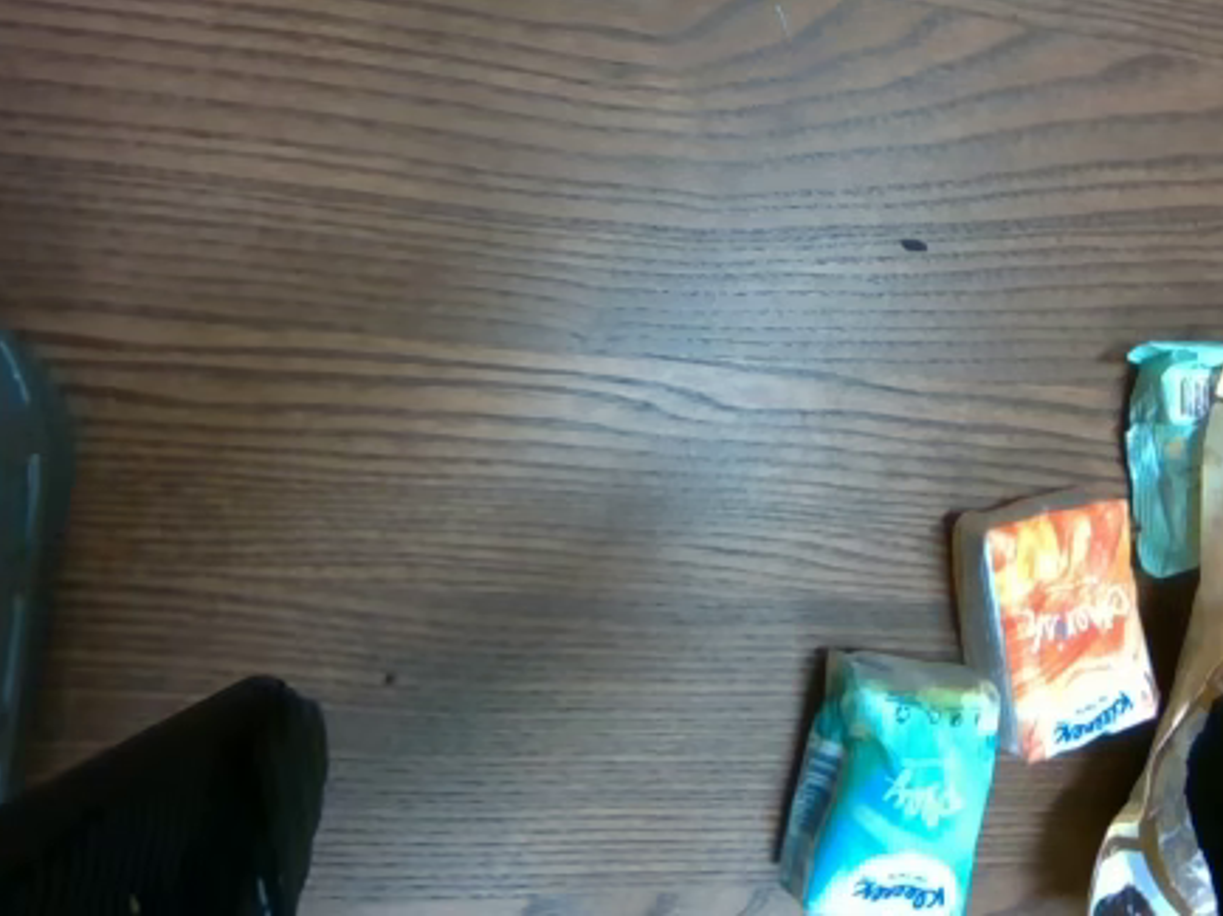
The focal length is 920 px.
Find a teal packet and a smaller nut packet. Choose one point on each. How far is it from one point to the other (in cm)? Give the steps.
Teal packet: at (900, 756), depth ≈ 25.8 cm
Smaller nut packet: at (1044, 576), depth ≈ 27.7 cm
Offset across the image ≈ 6.7 cm
Depth offset = 27.7 - 25.8 = 1.9 cm
Total distance = √(offset across the image² + depth offset²) = √(6.7² + 1.9²) = 7.0 cm
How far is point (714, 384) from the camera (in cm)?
27.9
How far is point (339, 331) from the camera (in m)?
0.254
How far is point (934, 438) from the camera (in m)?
0.296
